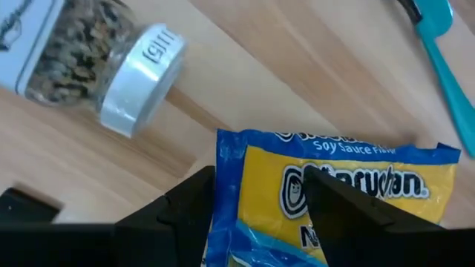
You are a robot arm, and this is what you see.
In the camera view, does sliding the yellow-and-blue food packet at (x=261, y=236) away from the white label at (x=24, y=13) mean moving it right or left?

right

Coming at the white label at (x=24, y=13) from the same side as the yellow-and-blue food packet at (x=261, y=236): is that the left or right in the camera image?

right

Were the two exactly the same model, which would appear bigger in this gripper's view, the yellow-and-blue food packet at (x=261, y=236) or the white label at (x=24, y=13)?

the white label

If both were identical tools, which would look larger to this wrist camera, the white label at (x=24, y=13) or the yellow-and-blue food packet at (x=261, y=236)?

the white label

